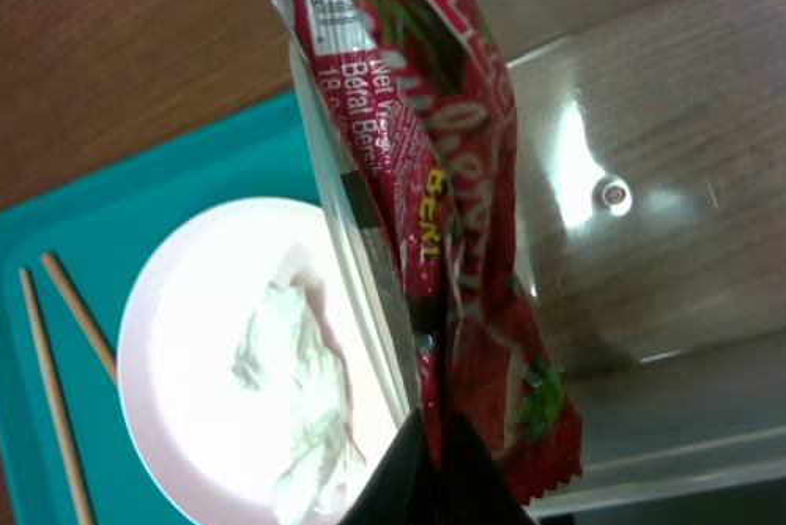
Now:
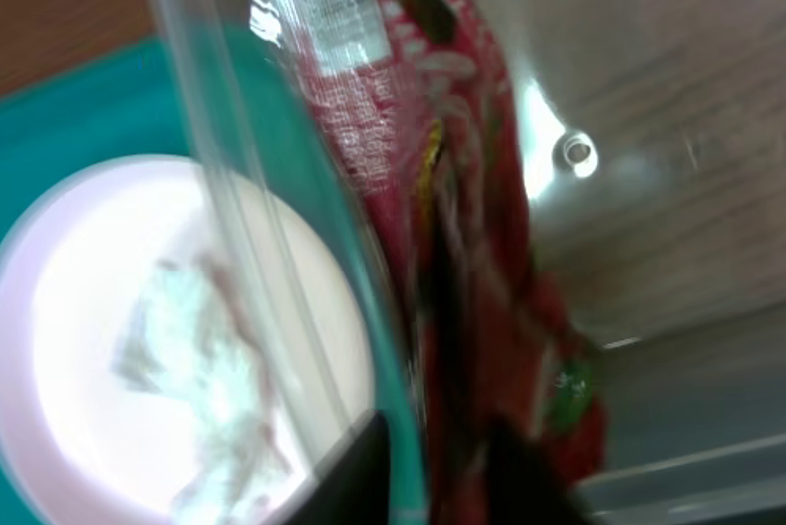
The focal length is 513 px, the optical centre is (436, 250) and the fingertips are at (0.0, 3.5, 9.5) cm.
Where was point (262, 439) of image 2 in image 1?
[345, 433]
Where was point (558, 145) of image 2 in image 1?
[597, 187]
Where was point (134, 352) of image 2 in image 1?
[249, 357]
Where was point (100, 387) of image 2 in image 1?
[213, 385]
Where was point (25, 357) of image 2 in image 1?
[146, 360]
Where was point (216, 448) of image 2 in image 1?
[309, 440]
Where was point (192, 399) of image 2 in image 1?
[292, 398]
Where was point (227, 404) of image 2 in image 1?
[318, 403]
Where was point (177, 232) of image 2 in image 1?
[280, 258]
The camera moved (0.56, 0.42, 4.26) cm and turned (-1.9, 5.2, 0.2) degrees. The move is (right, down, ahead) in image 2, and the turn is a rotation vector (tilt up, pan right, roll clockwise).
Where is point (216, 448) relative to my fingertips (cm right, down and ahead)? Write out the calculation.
Same point in image 1: (309, 440)
Lens distortion: small
With the camera's turn undone = (309, 440) rotated by (1.9, -5.2, -0.2) degrees = (261, 426)
Disparity in x = 261 − 216 = 45 px
Pixels from centre = 261 − 436 = -175 px
Depth = (focal length × move right − pixels from centre × move ahead) ÷ disparity = (513 × 0.56 − (-175) × 4.26) ÷ 45 = (287.28 − (-745.5)) ÷ 45 = 1032.78 ÷ 45 = 23.0 cm
Right of the camera ≈ -9.9 cm
Down from the camera ≈ 9.0 cm
From the fingertips = (right, down, depth) − fingertips = (-9.9, 9.0, 23.0) − (0.0, 3.5, 9.5) = (-9.9, 5.5, 13.5) cm
Between the fingers? no
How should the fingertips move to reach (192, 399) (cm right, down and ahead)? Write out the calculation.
Same point in image 1: (292, 398)
Lens distortion: small
With the camera's turn undone = (292, 398) rotated by (1.9, -5.2, -0.2) degrees = (242, 384)
Disparity in x = 242 − 192 = 50 px
Pixels from centre = 242 − 436 = -194 px
Depth = (focal length × move right − pixels from centre × move ahead) ÷ disparity = (513 × 0.56 − (-194) × 4.26) ÷ 50 = (287.28 − (-826.44)) ÷ 50 = 1113.72 ÷ 50 = 22.3 cm
Right of the camera = (x − centre x) × depth ÷ focal length = (192 − 436) × 22.3 ÷ 513 = -10.6 cm
Down from the camera = (y − centre y) × depth ÷ focal length = (399 − 250) × 22.3 ÷ 513 = 6.5 cm
From the fingertips = (right, down, depth) − fingertips = (-10.6, 6.5, 22.3) − (0.0, 3.5, 9.5) = (-10.6, 3.0, 12.8) cm
Between the fingers? no
